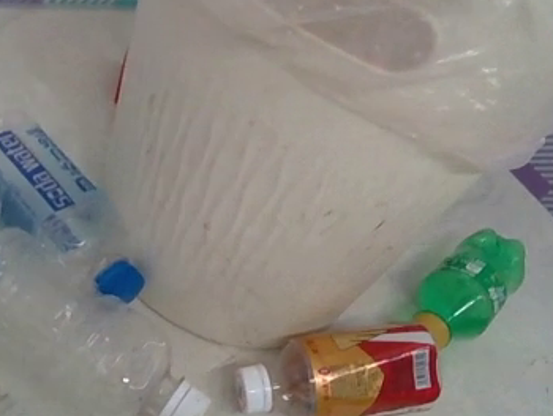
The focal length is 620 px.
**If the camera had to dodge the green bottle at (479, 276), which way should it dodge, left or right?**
left

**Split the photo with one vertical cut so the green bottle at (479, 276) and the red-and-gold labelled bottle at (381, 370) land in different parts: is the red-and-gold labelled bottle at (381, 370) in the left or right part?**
left

